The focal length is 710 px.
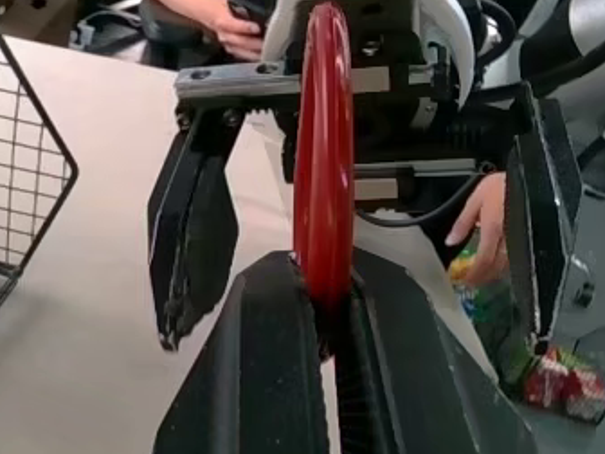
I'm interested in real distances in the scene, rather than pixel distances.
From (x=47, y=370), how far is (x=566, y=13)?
30.4cm

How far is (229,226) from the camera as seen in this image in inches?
7.77

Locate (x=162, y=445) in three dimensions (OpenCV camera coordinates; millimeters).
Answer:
(-13, 20, 65)

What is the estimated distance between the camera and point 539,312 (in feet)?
0.545

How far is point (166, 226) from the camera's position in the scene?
18.8 centimetres

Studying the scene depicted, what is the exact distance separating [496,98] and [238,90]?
0.224 ft

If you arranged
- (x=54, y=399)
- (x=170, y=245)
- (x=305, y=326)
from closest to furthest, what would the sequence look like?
(x=305, y=326) → (x=170, y=245) → (x=54, y=399)

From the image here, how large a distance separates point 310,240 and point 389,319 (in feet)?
0.041

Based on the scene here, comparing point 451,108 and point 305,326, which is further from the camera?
point 451,108

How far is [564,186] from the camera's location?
0.183 metres

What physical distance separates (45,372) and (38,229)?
0.304 ft

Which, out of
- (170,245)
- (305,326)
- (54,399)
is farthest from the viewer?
(54,399)

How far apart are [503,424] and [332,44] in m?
0.046

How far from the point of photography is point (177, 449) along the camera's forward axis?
6.3 cm

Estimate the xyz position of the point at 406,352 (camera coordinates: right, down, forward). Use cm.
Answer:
(1.0, 1.2, 7.1)

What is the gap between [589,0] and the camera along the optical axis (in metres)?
0.362

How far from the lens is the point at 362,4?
18.1 cm

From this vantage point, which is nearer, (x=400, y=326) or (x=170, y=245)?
(x=400, y=326)

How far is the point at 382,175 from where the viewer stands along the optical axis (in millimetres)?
195

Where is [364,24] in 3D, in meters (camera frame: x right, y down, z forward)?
(0.016, -0.051, 0.182)

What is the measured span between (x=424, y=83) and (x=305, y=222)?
11.1 cm

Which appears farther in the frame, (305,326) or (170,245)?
(170,245)

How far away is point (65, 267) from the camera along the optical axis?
0.372 m
